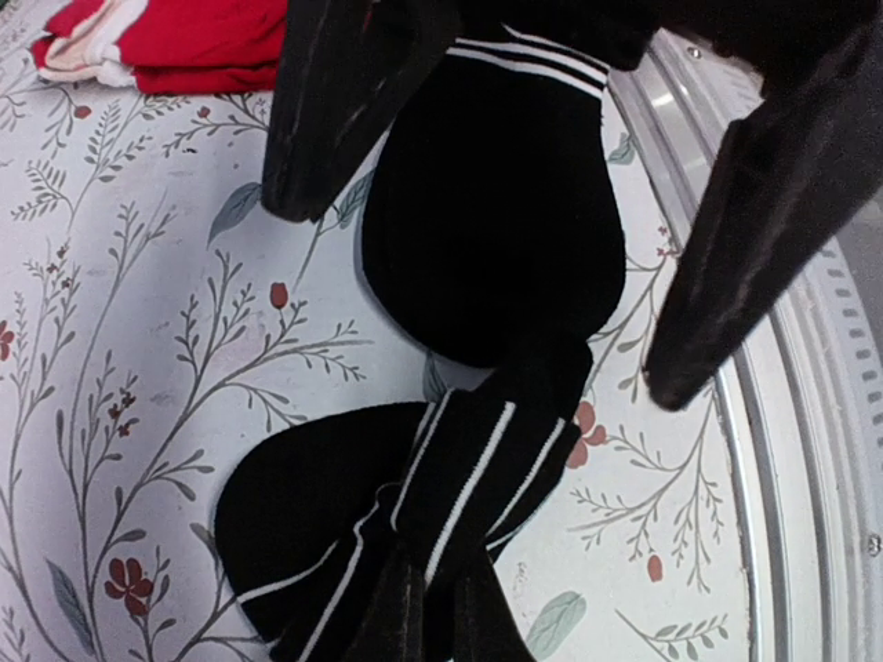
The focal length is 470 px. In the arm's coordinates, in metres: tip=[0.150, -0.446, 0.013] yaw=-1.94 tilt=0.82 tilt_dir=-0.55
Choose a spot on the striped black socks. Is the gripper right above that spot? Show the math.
Striped black socks: pixel (483, 248)
Going straight down, the gripper lands at: (438, 562)
Gap right in the picture ≈ 0.015 m
Gap up in the picture ≈ 0.084 m
Picture right, in the arm's axes = (cos(yaw), sin(yaw)) = (cos(-1.94), sin(-1.94)) = (-0.361, -0.933)
Picture up, in the arm's axes = (-sin(yaw), cos(yaw)) = (0.933, -0.361)
Move = gap right × picture right + gap up × picture up = 0.015 × (-0.361, -0.933) + 0.084 × (0.933, -0.361) = (0.073, -0.044) m
Target = tip + move = (0.150, -0.446) + (0.073, -0.044) = (0.223, -0.490) m
Distance to move = √(0.073² + (-0.044)²) = 0.085 m
Lined up (within 0.02 m)? 0.085 ≥ 0.02, so no
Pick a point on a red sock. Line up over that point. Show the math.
Red sock: pixel (166, 42)
Going straight down, the gripper lands at: (438, 562)
Gap right in the picture ≈ -0.111 m
Gap up in the picture ≈ 0.176 m
Picture right, in the arm's axes = (cos(yaw), sin(yaw)) = (cos(-1.94), sin(-1.94)) = (-0.361, -0.933)
Picture up, in the arm's axes = (-sin(yaw), cos(yaw)) = (0.933, -0.361)
Move = gap right × picture right + gap up × picture up = -0.111 × (-0.361, -0.933) + 0.176 × (0.933, -0.361) = (0.204, 0.040) m
Target = tip + move = (0.150, -0.446) + (0.204, 0.040) = (0.354, -0.406) m
Distance to move = √(0.204² + 0.040²) = 0.208 m
Lined up to begin with (within 0.02 m)? 0.208 ≥ 0.02, so no
